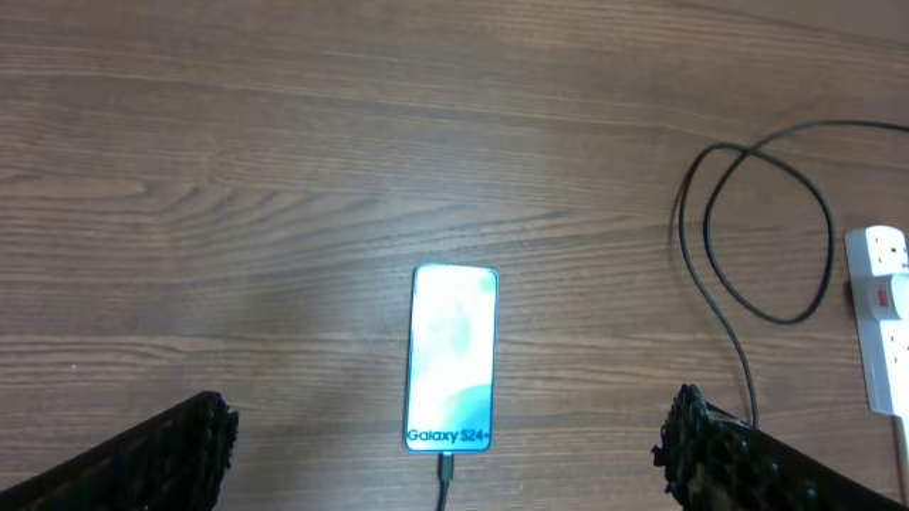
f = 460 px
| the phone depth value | 41 centimetres |
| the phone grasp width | 7 centimetres |
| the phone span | 16 centimetres |
